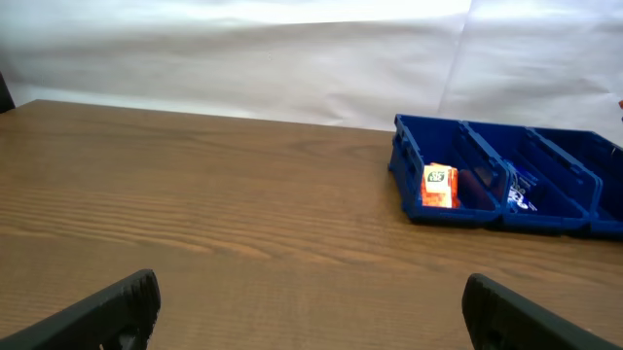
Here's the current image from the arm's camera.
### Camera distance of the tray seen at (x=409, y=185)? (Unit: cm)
Estimated at 38.6 centimeters.

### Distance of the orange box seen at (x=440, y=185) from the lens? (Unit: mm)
Depth: 377 millimeters.

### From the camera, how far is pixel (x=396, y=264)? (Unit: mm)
The depth is 324 millimeters.

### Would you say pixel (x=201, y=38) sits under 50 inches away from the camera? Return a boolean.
true

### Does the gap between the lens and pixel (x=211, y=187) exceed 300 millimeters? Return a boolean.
true

